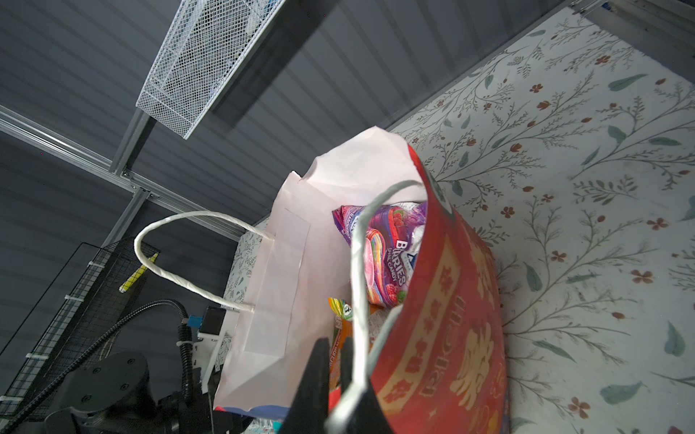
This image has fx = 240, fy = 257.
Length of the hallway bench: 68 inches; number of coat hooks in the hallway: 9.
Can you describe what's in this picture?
An open red paper gift bag with white rope handles holds colourful snack-like packets, on a floral-patterned surface beside a grey ribbed wall with metal rails and mesh racks.
Quick one: depth of the point at (208, 50) in meters? A rough figure will do.
0.43 m
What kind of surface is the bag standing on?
It's on a pale surface patterned with leafy sprigs and small reddish-brown flowers.
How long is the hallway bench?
The hallway bench is 68 inches long.
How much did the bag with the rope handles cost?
I can't tell what the bag cost from the photo.
Give the 3D distance separating the purple packet located at (384, 255) and the point at (617, 193). Report lengths in meters. A rough figure will do.
0.28 m
The point at (471, 332) vs the point at (285, 307), which is nearer the lens?
The point at (471, 332)
Please tell me the depth of the purple packet located at (384, 255) as seen from the camera. Report lengths in meters. A rough figure will do.
0.23 m
